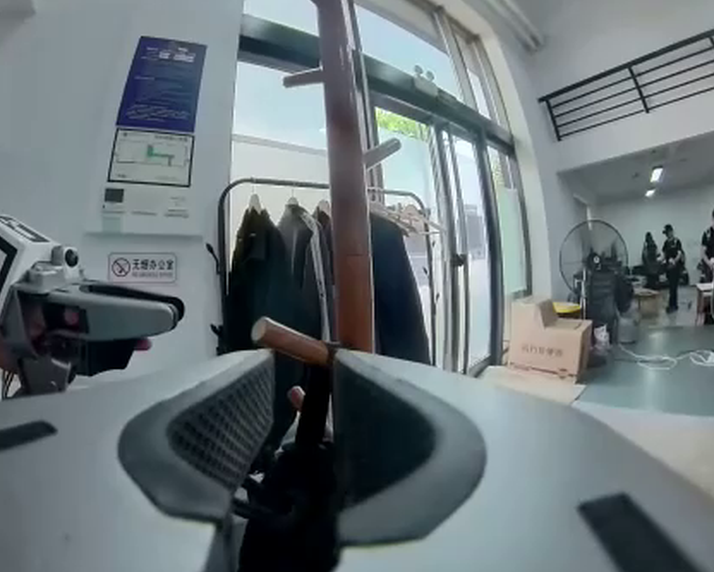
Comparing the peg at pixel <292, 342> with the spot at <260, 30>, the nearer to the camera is the peg at pixel <292, 342>.
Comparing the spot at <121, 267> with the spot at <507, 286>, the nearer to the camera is the spot at <121, 267>.
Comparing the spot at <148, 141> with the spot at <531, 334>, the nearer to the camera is the spot at <148, 141>.
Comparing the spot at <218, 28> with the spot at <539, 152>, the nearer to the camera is the spot at <218, 28>.
